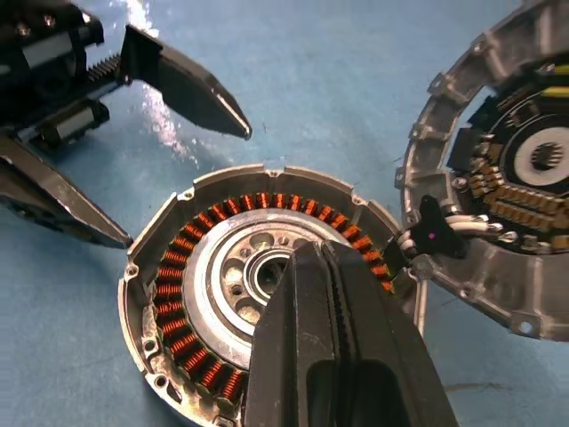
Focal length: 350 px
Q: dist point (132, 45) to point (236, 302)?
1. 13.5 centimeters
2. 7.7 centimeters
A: 1
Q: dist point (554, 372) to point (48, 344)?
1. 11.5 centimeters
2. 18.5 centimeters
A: 2
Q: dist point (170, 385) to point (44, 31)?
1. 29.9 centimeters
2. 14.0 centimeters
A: 2
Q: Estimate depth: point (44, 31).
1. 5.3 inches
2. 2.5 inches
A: 1
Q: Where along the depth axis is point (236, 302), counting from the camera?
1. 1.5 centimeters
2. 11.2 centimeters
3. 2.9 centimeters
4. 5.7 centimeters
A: 2
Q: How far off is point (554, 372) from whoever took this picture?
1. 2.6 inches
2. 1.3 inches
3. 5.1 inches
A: 3
